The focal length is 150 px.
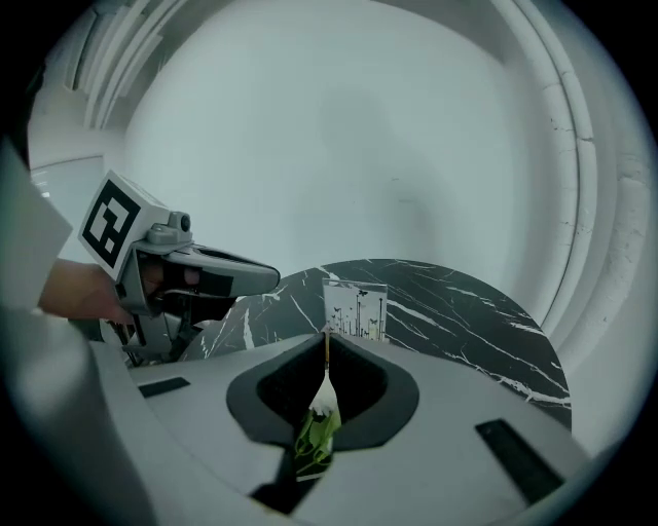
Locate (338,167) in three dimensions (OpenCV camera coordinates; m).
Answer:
(0.029, -0.329, 0.503)

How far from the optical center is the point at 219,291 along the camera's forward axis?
0.340 ft

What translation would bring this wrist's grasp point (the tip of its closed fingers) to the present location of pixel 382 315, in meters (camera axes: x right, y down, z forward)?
(0.073, 0.017, 0.077)

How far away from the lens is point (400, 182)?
46.5cm

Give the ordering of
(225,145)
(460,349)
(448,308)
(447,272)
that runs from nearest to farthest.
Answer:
(460,349) → (448,308) → (447,272) → (225,145)

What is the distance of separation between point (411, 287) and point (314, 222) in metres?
0.421

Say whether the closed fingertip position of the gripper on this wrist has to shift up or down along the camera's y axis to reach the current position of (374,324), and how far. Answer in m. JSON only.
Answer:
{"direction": "down", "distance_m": 0.030}

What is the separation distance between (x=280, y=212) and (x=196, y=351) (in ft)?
1.829

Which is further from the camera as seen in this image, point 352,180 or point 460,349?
point 352,180

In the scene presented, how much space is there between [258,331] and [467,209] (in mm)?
731

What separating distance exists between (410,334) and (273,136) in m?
0.772

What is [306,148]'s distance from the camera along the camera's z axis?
1.633 ft

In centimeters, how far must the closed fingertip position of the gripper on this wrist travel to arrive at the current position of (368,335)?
12.0

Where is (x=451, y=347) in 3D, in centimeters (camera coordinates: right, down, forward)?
(20.1, 14.5, 19.8)

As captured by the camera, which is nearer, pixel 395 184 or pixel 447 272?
pixel 447 272

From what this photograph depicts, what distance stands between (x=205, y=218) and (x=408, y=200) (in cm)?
104.4

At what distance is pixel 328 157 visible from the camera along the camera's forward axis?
19.50 inches

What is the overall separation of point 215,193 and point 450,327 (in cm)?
104.7

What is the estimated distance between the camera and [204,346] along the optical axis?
0.932 feet

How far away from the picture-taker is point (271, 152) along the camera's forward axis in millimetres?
528

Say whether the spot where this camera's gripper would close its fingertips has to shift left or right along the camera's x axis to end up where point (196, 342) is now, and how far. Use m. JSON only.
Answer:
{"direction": "left", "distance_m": 0.337}

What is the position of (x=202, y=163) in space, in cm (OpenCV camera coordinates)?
(-70.2, -52.9, 62.0)

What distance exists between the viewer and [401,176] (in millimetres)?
456

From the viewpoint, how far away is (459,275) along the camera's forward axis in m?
0.370

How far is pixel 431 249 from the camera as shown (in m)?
0.510

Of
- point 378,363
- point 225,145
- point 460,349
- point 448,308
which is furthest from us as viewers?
point 225,145

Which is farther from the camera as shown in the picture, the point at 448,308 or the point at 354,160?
the point at 354,160
